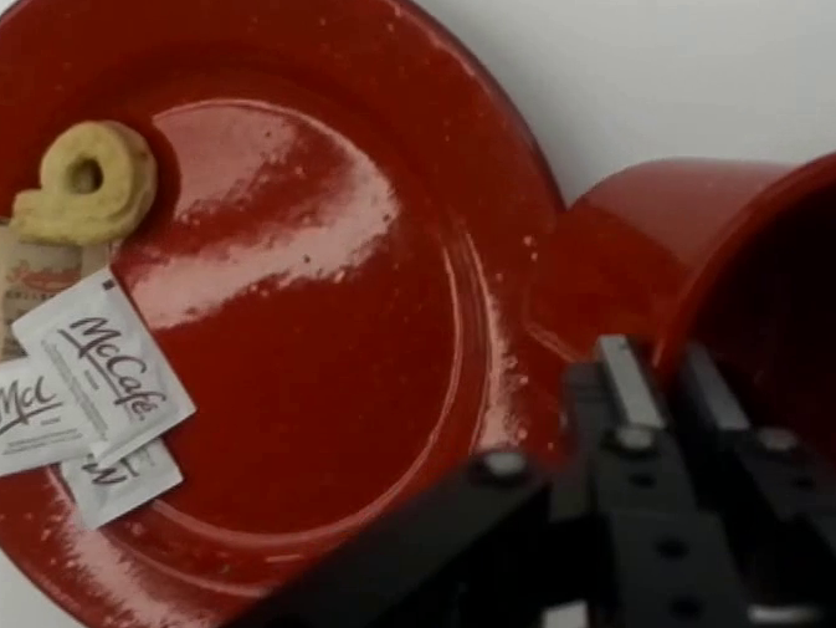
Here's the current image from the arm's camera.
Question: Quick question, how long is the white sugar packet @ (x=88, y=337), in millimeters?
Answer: 64

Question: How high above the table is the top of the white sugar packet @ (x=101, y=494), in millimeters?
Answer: 17

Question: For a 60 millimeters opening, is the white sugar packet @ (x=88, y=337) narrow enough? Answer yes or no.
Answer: Yes

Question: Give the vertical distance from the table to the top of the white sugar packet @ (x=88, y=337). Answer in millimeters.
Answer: 20

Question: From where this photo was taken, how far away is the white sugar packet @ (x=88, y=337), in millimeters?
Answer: 338

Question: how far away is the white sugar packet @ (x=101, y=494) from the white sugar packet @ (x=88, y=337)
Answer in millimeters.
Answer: 62

